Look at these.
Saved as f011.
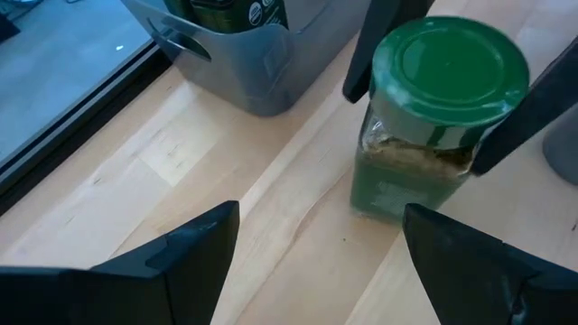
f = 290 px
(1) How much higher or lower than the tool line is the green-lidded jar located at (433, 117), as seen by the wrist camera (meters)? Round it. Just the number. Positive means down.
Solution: -0.04
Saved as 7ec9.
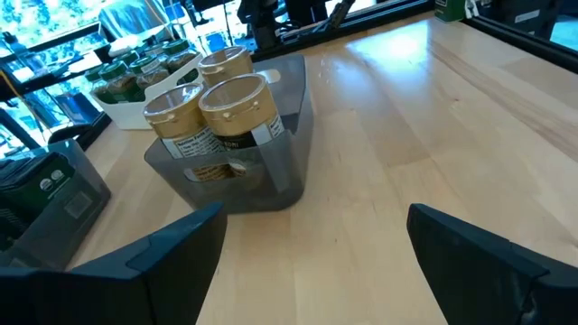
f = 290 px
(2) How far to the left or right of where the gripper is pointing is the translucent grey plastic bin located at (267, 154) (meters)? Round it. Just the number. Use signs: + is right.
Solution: -0.03
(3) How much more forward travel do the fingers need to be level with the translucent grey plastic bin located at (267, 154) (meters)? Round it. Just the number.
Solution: 0.13
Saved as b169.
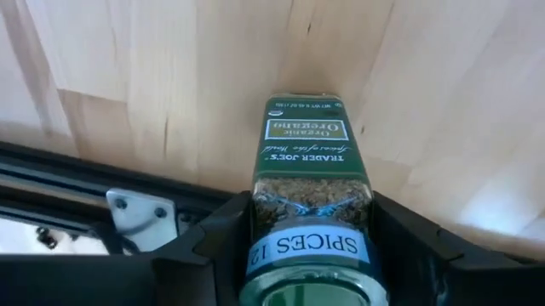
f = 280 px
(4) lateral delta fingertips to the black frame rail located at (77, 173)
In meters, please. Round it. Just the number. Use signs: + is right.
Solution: -0.16
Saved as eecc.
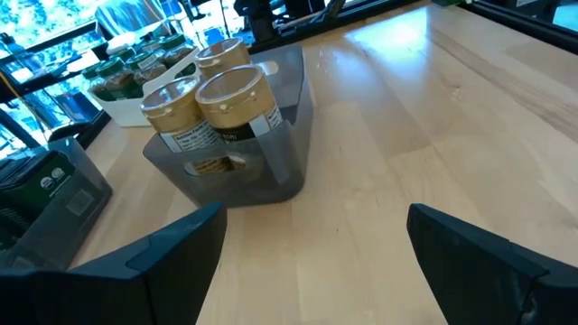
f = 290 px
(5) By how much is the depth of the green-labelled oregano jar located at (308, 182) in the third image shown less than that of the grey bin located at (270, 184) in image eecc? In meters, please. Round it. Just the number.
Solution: 0.17
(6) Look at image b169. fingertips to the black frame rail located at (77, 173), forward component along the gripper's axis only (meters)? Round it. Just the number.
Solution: 0.09
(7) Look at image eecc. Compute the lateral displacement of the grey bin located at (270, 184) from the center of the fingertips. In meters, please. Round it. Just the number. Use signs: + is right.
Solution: -0.03
